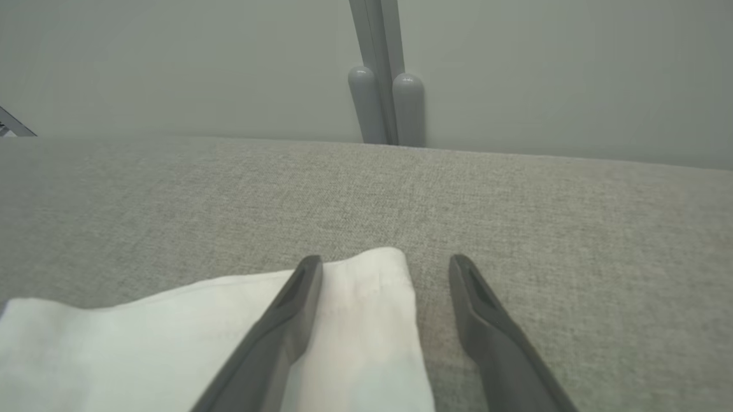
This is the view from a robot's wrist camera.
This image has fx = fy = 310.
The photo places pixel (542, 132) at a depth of 39.8 centimetres.
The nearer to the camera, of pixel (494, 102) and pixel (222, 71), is pixel (494, 102).
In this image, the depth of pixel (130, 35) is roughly 46.1 centimetres.
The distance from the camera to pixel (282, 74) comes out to 48.3 centimetres.
